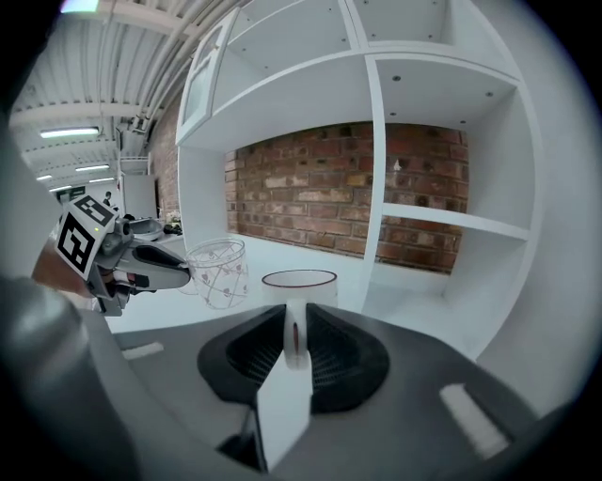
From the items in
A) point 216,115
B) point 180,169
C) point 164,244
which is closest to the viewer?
point 216,115

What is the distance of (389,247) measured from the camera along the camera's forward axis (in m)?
0.45

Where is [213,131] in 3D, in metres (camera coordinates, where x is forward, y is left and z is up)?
(0.400, 0.303, 0.371)

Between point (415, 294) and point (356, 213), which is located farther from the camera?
point (356, 213)

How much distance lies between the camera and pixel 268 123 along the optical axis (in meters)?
0.39

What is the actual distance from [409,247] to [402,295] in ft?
0.58

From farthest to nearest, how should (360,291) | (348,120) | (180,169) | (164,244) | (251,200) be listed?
(164,244), (251,200), (180,169), (348,120), (360,291)

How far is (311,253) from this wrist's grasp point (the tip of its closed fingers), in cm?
40.7

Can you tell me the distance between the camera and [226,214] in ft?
2.45

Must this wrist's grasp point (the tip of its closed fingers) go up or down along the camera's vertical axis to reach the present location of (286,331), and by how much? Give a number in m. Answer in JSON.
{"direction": "down", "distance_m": 0.025}

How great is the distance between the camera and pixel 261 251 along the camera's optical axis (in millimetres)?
639

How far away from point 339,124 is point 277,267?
0.58m

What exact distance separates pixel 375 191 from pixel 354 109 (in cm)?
30.3

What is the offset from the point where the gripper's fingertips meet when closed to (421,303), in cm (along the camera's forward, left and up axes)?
(18.6, -33.7, -12.9)

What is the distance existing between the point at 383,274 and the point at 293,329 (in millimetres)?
402

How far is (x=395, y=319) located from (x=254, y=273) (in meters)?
0.45

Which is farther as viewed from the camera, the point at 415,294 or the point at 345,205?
the point at 345,205

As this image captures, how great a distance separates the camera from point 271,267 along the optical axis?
1.812 ft

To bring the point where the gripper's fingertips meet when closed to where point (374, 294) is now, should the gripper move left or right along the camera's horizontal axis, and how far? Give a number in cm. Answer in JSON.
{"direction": "right", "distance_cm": 22.2}

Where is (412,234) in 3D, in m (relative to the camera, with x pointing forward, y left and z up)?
(0.408, -0.383, 0.006)

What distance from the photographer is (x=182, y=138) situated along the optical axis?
398mm

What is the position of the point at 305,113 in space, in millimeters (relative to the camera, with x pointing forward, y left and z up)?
(334, -20, 350)

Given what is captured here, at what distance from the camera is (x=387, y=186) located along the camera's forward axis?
0.42 meters

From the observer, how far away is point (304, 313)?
105mm

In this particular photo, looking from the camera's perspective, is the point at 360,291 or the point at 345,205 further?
the point at 345,205

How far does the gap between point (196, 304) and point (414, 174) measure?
75.3 cm

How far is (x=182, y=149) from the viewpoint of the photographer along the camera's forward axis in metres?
0.46
